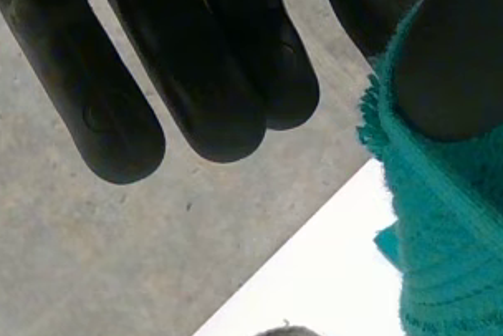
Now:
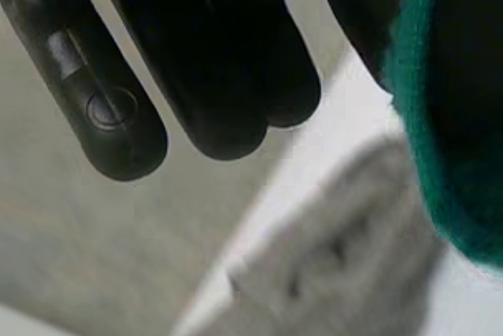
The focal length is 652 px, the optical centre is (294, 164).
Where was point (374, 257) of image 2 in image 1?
out of view
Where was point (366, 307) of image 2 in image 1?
out of view
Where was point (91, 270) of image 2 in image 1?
out of view
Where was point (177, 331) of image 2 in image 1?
out of view
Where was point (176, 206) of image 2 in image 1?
out of view
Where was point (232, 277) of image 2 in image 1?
out of view
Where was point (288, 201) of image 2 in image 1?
out of view
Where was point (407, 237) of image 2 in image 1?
out of view
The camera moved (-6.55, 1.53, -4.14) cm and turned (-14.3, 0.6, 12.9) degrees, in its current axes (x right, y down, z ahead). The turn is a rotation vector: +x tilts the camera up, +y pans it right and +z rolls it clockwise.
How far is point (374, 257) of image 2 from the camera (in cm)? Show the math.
Match in image 1: out of view, so can't triangulate
Depth by eye ≈ 41.1 cm
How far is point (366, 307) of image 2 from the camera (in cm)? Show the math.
Match in image 1: out of view, so can't triangulate
Depth by eye ≈ 38.5 cm
